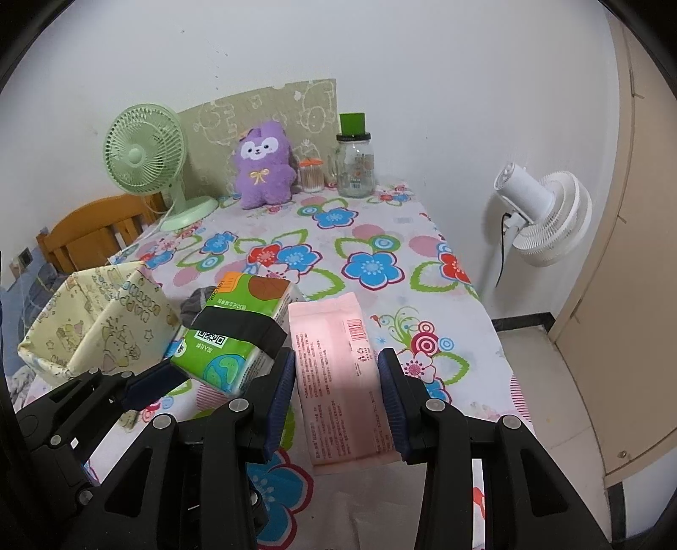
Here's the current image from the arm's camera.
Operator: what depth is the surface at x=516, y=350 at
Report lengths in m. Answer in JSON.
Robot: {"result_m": 1.012}
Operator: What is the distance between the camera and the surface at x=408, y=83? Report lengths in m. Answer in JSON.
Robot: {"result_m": 0.483}
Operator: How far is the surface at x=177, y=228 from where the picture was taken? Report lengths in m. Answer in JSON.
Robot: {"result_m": 0.536}
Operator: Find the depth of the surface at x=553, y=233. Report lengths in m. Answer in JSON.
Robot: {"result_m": 0.442}
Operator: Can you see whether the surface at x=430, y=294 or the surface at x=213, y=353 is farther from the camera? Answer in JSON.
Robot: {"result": "surface at x=430, y=294"}
